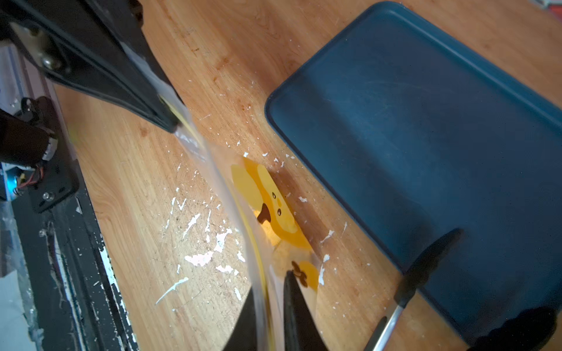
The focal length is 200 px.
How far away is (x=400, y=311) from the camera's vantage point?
0.664ft

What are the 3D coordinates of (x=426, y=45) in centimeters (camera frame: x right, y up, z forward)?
(22.4, 17.2, 28.9)

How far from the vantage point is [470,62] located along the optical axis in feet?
0.901

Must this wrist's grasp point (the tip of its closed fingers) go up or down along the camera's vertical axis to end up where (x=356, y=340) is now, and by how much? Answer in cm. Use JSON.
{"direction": "down", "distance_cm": 12.6}

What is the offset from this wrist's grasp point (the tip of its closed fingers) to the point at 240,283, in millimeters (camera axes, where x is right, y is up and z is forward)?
(-44, -82, 154)

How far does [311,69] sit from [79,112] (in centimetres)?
40.5

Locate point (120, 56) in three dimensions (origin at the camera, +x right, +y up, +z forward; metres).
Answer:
(-0.073, 0.051, 0.093)

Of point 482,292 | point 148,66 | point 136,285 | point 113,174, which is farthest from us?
point 113,174

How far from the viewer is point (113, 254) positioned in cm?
27.7

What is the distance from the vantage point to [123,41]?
9.3 cm

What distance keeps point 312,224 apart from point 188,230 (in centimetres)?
16.9

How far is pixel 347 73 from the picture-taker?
295 mm

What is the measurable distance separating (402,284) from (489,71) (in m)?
0.293

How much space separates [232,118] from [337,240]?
22.2cm

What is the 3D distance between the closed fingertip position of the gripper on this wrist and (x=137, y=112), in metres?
0.120

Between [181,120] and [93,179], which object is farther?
[93,179]

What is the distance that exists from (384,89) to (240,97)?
0.214 metres

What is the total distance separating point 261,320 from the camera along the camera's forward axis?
6.8 centimetres

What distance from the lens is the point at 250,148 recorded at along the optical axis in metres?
0.291

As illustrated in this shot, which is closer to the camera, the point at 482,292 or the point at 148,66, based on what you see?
the point at 148,66

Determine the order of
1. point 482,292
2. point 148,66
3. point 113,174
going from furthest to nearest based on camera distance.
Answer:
point 113,174 → point 482,292 → point 148,66

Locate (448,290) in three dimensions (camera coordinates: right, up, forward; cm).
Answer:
(19.3, -12.4, 21.8)

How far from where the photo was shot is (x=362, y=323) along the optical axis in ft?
0.732

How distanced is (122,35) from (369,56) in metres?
0.314

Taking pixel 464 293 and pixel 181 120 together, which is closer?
pixel 181 120

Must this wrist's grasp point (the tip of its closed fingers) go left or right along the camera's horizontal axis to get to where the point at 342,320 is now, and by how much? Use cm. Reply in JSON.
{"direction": "right", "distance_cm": 7.8}

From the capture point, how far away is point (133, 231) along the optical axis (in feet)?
0.924
